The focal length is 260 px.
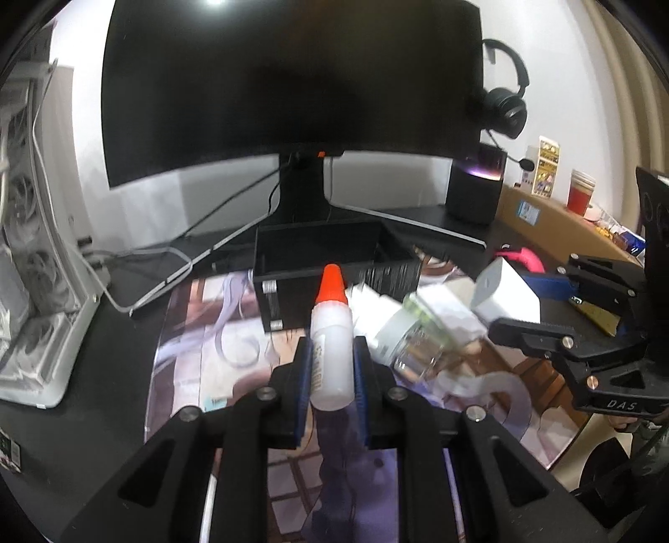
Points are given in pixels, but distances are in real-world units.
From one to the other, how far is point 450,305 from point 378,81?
308 millimetres

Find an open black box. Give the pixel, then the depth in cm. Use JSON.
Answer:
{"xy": [326, 255], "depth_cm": 36.4}

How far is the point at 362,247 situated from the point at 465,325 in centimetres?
19.2

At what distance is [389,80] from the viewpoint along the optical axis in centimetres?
27.8

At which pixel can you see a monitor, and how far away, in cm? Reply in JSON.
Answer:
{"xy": [293, 84], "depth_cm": 25.2}

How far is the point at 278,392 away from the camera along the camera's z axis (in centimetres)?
7.9

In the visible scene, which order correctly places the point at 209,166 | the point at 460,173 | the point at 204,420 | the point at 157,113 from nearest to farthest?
the point at 204,420
the point at 157,113
the point at 460,173
the point at 209,166

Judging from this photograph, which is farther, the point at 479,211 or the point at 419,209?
the point at 419,209

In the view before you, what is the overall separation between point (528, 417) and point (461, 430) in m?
0.205

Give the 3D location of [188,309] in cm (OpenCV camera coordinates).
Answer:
(-18.8, 4.1, 29.7)

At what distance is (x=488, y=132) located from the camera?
0.409 meters

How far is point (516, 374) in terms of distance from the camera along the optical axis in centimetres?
21.2

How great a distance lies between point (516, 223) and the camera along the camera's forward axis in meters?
0.543

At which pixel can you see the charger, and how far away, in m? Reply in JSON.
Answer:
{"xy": [506, 293], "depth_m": 0.130}

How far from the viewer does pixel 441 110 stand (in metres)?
0.322

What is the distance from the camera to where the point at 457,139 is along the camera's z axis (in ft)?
1.178

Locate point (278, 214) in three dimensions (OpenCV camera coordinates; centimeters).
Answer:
(-10.7, -12.7, 49.6)

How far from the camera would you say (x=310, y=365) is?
3.96 inches

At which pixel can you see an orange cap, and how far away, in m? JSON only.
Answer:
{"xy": [331, 286], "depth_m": 0.140}

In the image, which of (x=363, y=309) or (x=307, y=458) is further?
(x=363, y=309)

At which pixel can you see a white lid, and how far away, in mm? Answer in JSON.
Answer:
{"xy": [389, 332], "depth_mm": 205}

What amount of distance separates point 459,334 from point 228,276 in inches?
12.28
